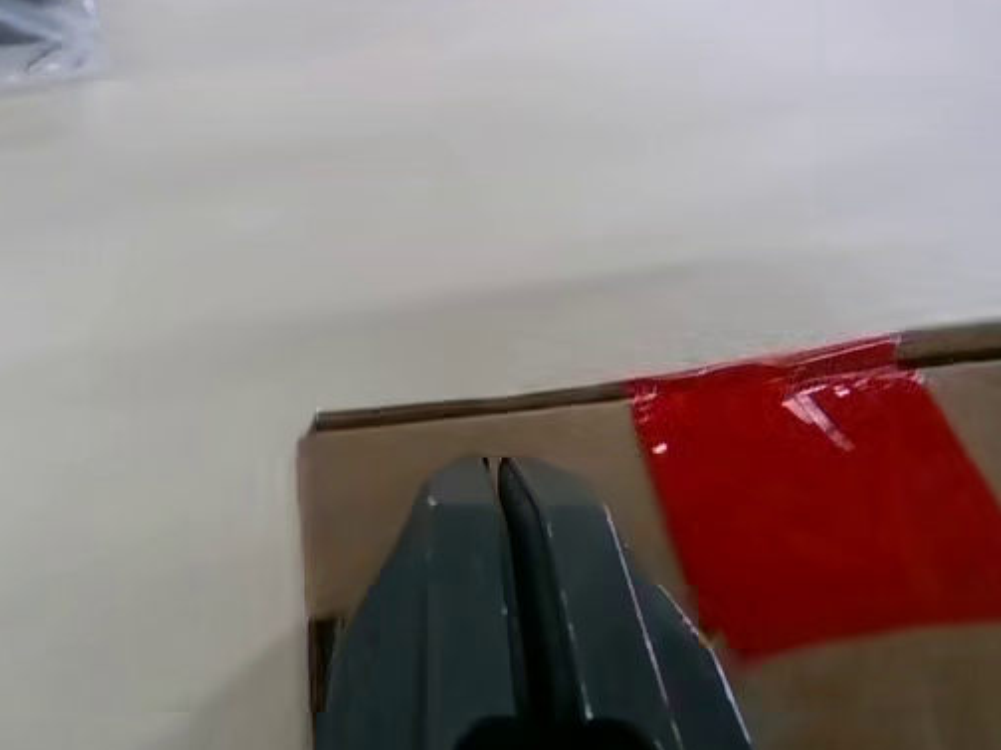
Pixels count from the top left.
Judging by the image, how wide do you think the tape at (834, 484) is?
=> 4.2 cm.
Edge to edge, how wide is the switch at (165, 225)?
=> No switch visible.
